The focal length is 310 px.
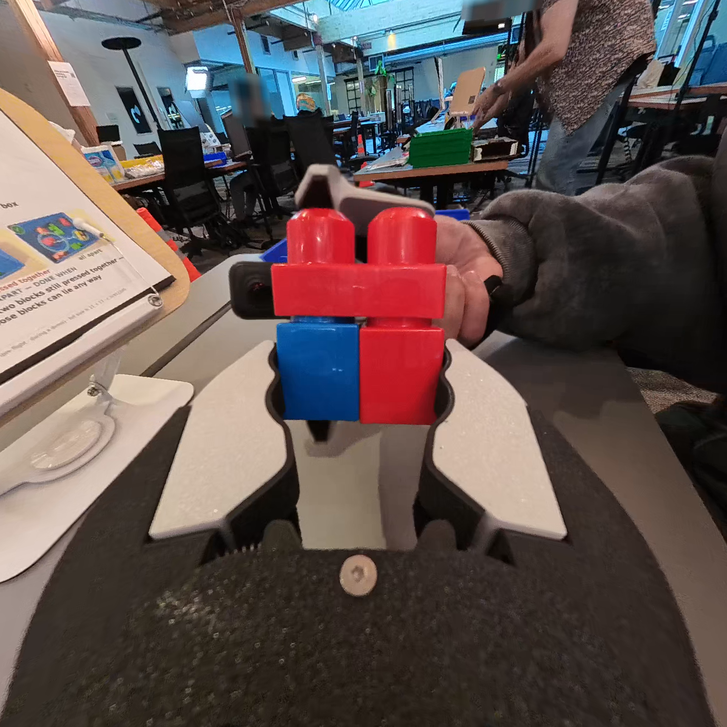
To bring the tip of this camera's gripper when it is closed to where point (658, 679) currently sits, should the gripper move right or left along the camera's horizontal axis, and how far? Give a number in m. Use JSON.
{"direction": "right", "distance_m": 0.042}

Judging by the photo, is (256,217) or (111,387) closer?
(111,387)

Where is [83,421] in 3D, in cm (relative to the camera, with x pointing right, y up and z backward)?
(-32.1, -6.7, -35.0)

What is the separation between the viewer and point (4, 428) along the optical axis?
372mm

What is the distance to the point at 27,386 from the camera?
206 millimetres

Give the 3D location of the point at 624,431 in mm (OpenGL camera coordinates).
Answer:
(232, -61, -272)

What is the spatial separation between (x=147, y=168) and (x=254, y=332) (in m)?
2.902

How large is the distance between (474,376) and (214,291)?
64.9 centimetres

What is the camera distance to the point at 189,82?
321.1 centimetres

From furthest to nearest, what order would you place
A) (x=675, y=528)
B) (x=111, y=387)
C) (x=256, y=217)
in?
(x=256, y=217)
(x=111, y=387)
(x=675, y=528)

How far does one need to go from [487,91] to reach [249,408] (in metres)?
2.222

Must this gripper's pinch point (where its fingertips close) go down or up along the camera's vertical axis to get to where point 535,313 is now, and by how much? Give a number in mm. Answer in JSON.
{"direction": "up", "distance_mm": 38}

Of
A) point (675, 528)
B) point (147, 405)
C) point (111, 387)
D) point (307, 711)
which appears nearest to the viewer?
point (307, 711)

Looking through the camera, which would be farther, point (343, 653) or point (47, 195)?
point (47, 195)

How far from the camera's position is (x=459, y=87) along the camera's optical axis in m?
2.059

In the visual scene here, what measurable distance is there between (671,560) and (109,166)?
3133 mm

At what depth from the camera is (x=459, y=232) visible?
0.729ft

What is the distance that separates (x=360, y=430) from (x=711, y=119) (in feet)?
13.583

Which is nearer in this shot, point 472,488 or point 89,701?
point 89,701

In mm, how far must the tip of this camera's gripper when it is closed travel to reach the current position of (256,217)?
4090

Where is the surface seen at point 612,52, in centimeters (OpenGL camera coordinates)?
(103.6, 129.6, -127.1)

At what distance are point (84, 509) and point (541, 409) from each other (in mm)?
434

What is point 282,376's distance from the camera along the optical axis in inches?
4.59

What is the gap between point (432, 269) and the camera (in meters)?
0.106

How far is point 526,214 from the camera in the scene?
0.265 metres

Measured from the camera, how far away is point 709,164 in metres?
0.257

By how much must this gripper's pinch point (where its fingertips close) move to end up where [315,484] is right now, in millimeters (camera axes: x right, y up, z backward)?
(-41, -116, -124)
